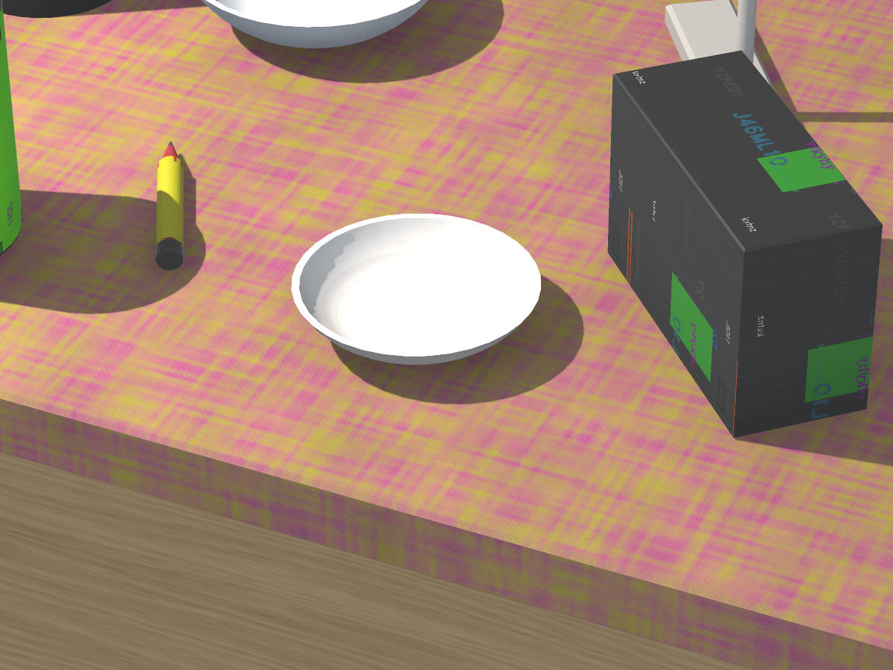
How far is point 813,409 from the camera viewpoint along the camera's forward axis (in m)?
1.238

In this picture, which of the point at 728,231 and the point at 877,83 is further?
the point at 877,83

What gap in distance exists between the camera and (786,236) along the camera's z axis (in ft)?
3.908

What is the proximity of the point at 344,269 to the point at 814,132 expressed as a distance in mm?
226

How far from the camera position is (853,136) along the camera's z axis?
55.23 inches

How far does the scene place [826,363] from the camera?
4.027ft

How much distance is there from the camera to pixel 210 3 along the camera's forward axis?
143.9cm

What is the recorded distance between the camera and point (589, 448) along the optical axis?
122.9cm

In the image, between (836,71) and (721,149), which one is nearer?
(721,149)

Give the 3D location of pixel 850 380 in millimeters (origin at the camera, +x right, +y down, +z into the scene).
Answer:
(150, 17, 1236)

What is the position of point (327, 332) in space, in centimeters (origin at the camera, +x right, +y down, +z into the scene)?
(-4.5, -0.1, 125.7)

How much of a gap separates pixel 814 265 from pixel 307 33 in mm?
316

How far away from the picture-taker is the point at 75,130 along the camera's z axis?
55.49 inches

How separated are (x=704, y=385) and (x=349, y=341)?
0.135 meters

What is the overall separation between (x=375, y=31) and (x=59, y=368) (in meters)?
0.250

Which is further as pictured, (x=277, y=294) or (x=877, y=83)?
(x=877, y=83)

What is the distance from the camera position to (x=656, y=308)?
50.69 inches
